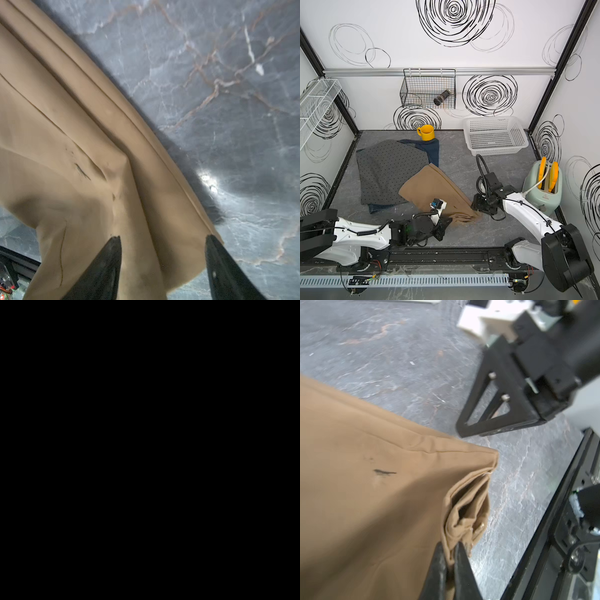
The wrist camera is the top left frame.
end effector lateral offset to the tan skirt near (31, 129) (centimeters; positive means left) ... 12.5
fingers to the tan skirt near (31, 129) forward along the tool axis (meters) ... 0.085
